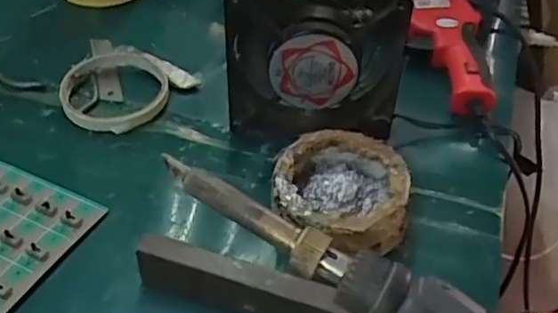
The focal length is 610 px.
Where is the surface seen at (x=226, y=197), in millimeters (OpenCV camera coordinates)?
(-15, 12, 177)

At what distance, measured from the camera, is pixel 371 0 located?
0.377 metres

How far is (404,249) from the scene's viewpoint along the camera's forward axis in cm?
37.3

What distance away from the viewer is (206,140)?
0.451 metres

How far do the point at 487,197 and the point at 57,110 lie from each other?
32.6cm

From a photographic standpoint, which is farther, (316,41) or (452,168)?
(452,168)

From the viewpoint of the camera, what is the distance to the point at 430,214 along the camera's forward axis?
400 mm

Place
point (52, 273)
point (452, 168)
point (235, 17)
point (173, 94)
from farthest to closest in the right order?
point (173, 94) → point (452, 168) → point (235, 17) → point (52, 273)

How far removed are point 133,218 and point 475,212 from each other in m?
0.226

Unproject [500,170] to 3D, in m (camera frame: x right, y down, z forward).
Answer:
(0.162, 0.010, 0.442)

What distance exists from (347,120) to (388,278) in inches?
11.29

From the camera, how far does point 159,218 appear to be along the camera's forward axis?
393 mm

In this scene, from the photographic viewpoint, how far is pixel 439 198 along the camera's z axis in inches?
16.19

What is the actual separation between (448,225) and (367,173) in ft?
0.207

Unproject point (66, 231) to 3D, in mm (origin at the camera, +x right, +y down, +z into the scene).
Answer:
(-133, 47, 378)

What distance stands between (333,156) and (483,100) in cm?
13.6

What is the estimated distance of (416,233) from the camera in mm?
387

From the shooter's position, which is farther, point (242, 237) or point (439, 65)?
point (439, 65)

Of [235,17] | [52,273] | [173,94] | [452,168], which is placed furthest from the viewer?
[173,94]

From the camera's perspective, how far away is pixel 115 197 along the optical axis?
402mm

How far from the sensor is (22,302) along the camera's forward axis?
34.2 cm

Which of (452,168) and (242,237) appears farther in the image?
(452,168)

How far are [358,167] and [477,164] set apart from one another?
0.095 meters
